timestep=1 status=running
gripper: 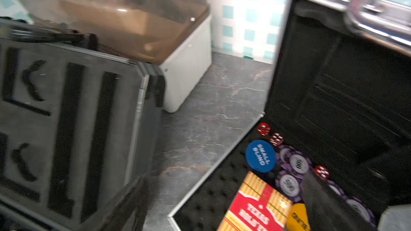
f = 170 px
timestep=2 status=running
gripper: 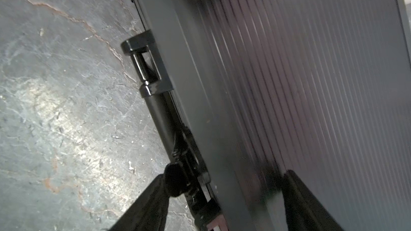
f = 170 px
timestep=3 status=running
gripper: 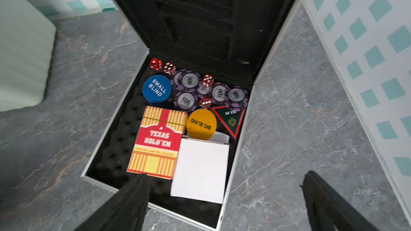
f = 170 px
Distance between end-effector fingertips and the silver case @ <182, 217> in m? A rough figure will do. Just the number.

0.18

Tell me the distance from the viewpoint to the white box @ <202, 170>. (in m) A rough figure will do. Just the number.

0.24

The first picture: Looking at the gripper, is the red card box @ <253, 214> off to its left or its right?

right

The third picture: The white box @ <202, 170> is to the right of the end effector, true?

nope

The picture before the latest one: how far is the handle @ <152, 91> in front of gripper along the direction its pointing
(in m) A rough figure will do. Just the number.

0.03

